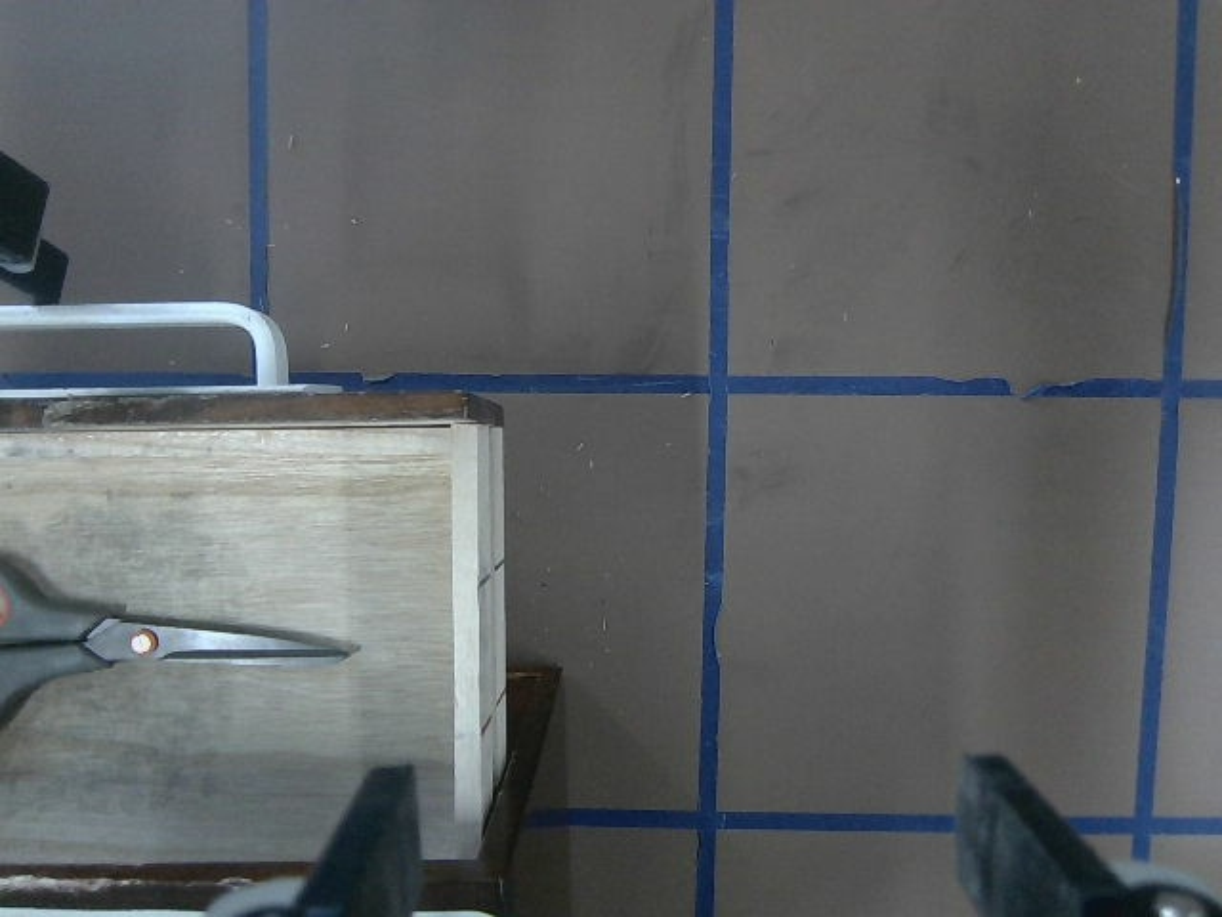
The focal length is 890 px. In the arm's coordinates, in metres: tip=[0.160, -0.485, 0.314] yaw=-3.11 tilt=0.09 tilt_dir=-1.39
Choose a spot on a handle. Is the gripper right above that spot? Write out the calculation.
Handle: at (27, 667)
Going straight down, the gripper lands at: (651, 561)
Offset right in the picture ≈ -0.236 m
Offset up in the picture ≈ -0.017 m
Picture right, in the arm's axes = (cos(yaw), sin(yaw)) = (cos(-3.11), sin(-3.11)) = (-1.000, -0.032)
Picture up, in the arm's axes = (-sin(yaw), cos(yaw)) = (0.032, -1.000)
Move = offset right · picture right + offset up · picture up = -0.236 · (-1.000, -0.032) + (-0.017) · (0.032, -1.000) = (0.235, 0.025) m
Target = tip + move = (0.160, -0.485) + (0.235, 0.025) = (0.395, -0.460) m
Length of the move = √(0.235² + 0.025²) = 0.236 m
Lined up (within 0.02 m)? 0.236 ≥ 0.02, so no
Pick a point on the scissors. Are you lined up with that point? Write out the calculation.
Scissors: at (52, 635)
Going straight down, the gripper lands at: (651, 561)
Offset right in the picture ≈ -0.231 m
Offset up in the picture ≈ -0.007 m
Picture right, in the arm's axes = (cos(yaw), sin(yaw)) = (cos(-3.11), sin(-3.11)) = (-1.000, -0.032)
Picture up, in the arm's axes = (-sin(yaw), cos(yaw)) = (0.032, -1.000)
Move = offset right · picture right + offset up · picture up = -0.231 · (-1.000, -0.032) + (-0.007) · (0.032, -1.000) = (0.231, 0.014) m
Target = tip + move = (0.160, -0.485) + (0.231, 0.014) = (0.391, -0.471) m
Length of the move = √(0.231² + 0.014²) = 0.231 m
Lined up (within 0.02 m)? 0.231 ≥ 0.02, so no
